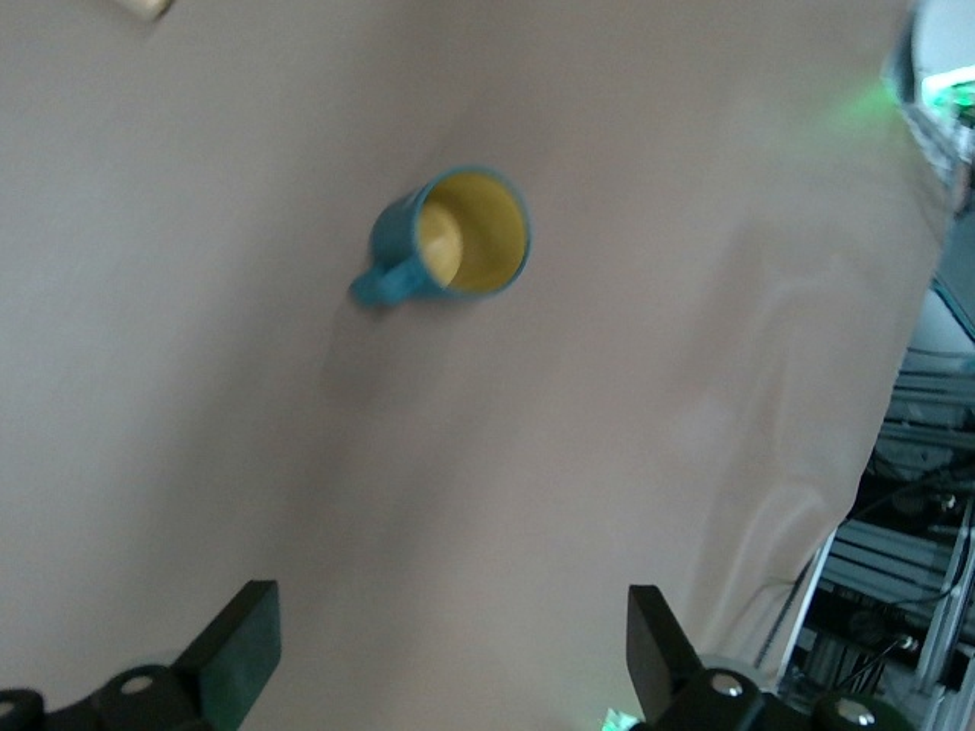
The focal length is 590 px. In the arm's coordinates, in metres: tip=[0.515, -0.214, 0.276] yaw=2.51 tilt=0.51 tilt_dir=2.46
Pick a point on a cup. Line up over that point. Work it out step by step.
Cup: at (454, 239)
Where the gripper would land: (280, 424)
Gap right in the picture ~ 0.135 m
Gap up in the picture ~ 0.131 m
Picture right, in the arm's axes = (cos(yaw), sin(yaw)) = (cos(2.51), sin(2.51)) = (-0.807, 0.590)
Picture up, in the arm's axes = (-sin(yaw), cos(yaw)) = (-0.590, -0.807)
Move = gap right * picture right + gap up * picture up = 0.135 * (-0.807, 0.590) + 0.131 * (-0.590, -0.807) = (-0.186, -0.026) m
Goal = tip + move = (0.515, -0.214) + (-0.186, -0.026) = (0.329, -0.240) m
Distance to move = sqrt((-0.186)**2 + (-0.026)**2) = 0.188 m
Lined up already (within 0.02 m)? 0.188 >= 0.02, so no
